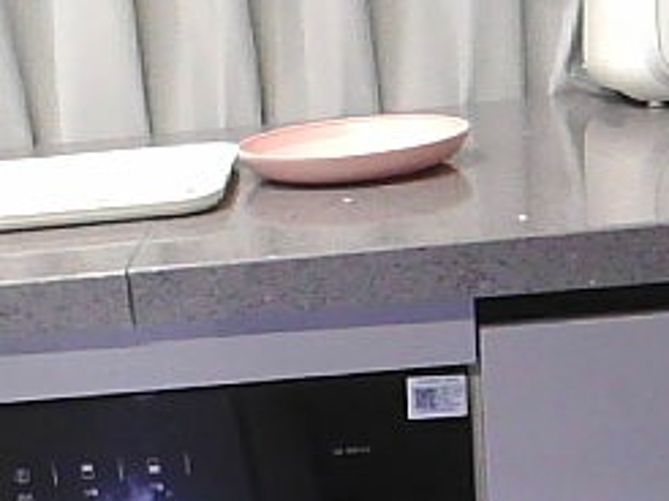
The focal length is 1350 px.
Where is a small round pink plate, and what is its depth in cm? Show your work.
Position in the image: (390, 153)
Endpoints: (243, 161), (462, 139)
Span in pixels = sqrt((462 - 243)**2 + (161 - 139)**2) = 220 px
Real span ~ 17.8 cm
Depth = focal length * real span / span in pixels = 1350 * 17.8 / 220 = 109.2 cm
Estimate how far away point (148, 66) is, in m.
1.49
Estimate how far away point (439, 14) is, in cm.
144.9
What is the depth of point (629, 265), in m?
0.86
